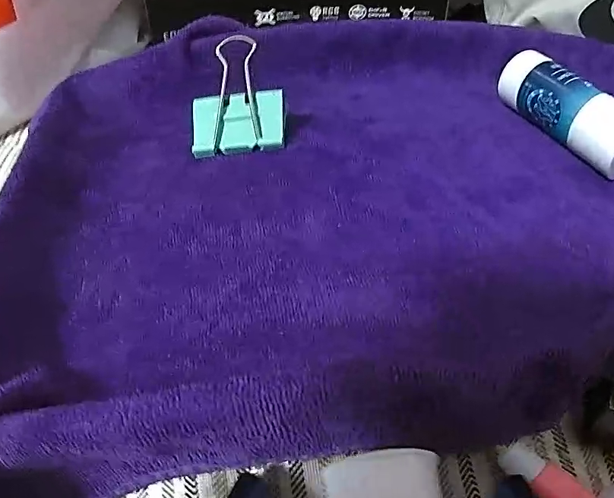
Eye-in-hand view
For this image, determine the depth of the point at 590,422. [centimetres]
Around 11 cm
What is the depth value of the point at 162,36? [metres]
Around 0.30 m
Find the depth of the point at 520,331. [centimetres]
Around 14 cm
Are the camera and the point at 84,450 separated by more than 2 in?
Yes
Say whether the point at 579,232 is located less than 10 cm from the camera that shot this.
No
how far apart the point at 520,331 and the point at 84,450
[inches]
Around 5 in
